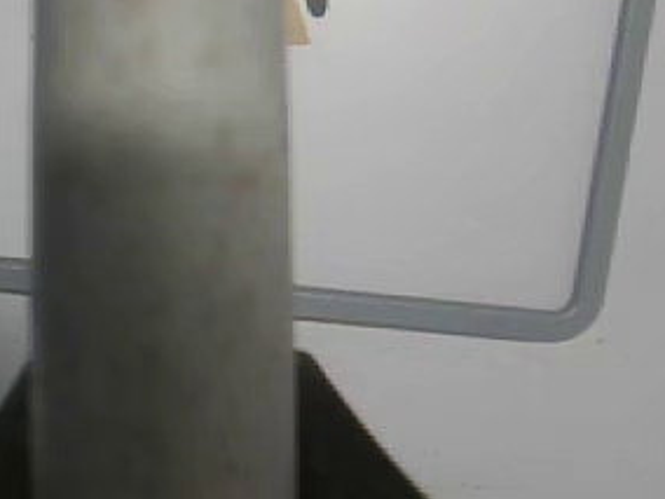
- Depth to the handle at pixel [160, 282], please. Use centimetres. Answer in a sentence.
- The handle at pixel [160, 282] sits 7.1 cm from the camera.
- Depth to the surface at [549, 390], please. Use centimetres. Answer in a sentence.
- The surface at [549, 390] sits 28.0 cm from the camera.
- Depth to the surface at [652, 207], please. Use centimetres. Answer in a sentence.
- The surface at [652, 207] sits 27.6 cm from the camera.
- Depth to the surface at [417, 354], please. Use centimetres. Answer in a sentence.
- The surface at [417, 354] sits 27.3 cm from the camera.
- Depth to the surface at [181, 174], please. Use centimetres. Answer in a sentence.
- The surface at [181, 174] sits 7.1 cm from the camera.
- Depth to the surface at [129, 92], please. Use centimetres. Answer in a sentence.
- The surface at [129, 92] sits 7.0 cm from the camera.
